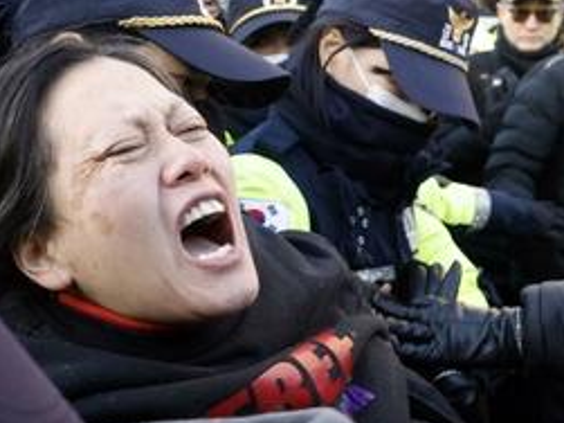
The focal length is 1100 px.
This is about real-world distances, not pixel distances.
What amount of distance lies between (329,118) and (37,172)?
102cm

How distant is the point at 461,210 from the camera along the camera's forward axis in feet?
10.8

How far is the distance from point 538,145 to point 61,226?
2995 millimetres

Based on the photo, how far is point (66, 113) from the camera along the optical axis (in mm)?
1302

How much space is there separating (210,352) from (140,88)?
0.32 meters

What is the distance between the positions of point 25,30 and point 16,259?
0.56m

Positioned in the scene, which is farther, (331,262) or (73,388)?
(331,262)

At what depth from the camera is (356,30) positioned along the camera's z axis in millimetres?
2311

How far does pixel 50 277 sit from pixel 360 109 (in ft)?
3.49

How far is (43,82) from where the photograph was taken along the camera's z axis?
1.33m

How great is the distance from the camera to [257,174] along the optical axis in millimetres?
2040

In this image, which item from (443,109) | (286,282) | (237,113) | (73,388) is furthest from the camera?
(237,113)

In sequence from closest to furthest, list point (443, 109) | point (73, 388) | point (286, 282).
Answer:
point (73, 388), point (286, 282), point (443, 109)

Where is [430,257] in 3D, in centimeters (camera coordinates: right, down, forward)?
(32, 10, 238)

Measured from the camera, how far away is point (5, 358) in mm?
717

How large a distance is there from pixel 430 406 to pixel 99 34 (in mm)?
743

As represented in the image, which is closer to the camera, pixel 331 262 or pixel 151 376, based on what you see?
pixel 151 376

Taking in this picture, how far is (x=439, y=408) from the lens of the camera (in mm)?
1419

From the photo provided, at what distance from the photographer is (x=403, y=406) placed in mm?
1304

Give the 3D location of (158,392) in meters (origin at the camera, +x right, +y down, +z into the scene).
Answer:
(-0.13, 0.19, 1.14)

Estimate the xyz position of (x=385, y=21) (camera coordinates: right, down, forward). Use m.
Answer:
(0.21, -0.39, 2.29)

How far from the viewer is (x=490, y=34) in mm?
6601
